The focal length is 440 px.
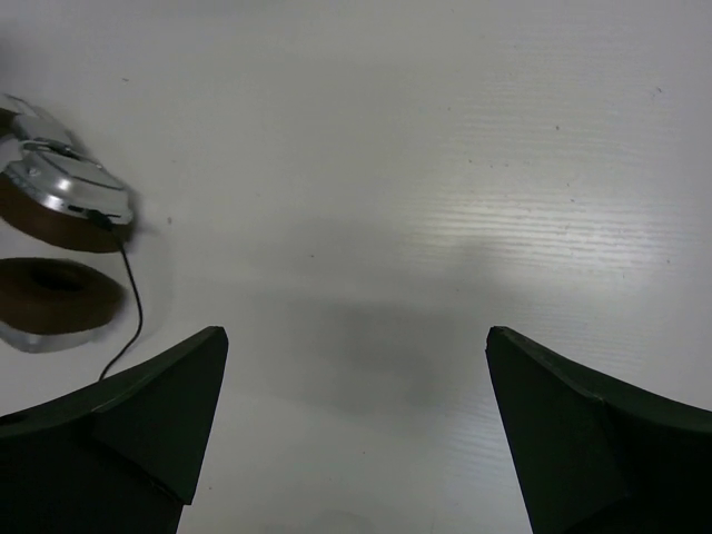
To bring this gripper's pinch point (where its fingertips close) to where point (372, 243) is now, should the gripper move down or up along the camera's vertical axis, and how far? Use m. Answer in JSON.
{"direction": "up", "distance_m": 0.041}

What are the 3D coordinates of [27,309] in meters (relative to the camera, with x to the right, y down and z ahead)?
(-0.203, 0.023, 0.261)

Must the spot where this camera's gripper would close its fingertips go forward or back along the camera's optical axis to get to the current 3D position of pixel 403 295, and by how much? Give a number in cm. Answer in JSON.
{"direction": "forward", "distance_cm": 13.2}

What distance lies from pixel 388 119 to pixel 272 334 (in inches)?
6.43

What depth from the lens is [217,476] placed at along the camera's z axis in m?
0.32

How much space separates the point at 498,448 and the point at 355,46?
27.1 cm

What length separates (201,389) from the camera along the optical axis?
0.12 metres

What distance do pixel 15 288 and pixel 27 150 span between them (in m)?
0.09

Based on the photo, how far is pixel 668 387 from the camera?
24.7 centimetres

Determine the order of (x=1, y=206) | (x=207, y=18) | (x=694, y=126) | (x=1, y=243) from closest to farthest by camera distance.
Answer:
(x=694, y=126) < (x=1, y=206) < (x=207, y=18) < (x=1, y=243)

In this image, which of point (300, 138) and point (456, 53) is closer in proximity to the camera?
point (456, 53)

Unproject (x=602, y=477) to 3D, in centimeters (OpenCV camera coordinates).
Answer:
(4.4, 3.8, 8.0)

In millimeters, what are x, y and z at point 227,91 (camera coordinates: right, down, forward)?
(-95, -126, 304)

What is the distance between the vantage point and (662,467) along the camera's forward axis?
2.52 inches

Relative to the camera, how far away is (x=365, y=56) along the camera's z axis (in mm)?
278

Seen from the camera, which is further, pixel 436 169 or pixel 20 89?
pixel 20 89

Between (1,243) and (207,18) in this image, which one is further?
(1,243)

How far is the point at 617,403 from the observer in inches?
3.18

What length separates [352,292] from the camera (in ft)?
0.95

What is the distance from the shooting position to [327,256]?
0.29 m

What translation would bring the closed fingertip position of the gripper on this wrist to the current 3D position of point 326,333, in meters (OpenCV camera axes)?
(-0.023, 0.019, 0.146)

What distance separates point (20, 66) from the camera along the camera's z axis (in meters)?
0.35

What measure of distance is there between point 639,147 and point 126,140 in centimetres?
34.5

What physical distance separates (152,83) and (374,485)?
326mm

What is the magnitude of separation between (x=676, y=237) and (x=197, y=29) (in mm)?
337

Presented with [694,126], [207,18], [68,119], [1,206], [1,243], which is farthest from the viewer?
[1,243]

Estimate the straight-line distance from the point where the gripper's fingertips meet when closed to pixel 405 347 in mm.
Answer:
139
